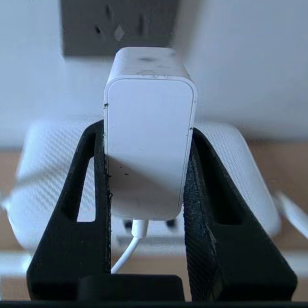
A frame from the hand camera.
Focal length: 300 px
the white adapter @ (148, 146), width 0.029 m.
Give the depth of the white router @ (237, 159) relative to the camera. 0.275 m.
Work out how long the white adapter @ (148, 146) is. 0.069 m.
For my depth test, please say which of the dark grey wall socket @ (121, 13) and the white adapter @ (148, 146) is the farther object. The dark grey wall socket.
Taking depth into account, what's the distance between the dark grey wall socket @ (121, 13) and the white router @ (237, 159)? 0.163 m.
